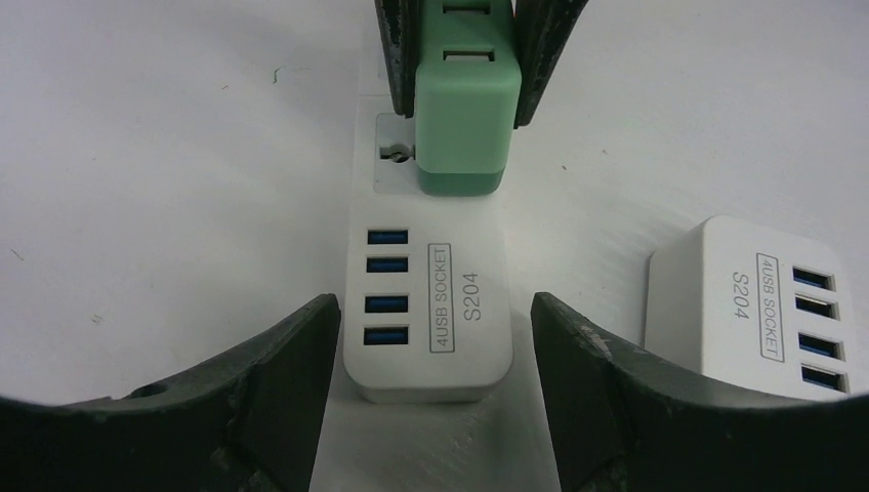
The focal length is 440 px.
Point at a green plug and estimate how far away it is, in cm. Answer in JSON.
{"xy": [468, 74], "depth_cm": 10.4}
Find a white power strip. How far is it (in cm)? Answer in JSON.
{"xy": [426, 302], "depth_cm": 13.1}
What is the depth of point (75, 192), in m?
0.18
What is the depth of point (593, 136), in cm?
19.6
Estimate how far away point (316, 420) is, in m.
0.12
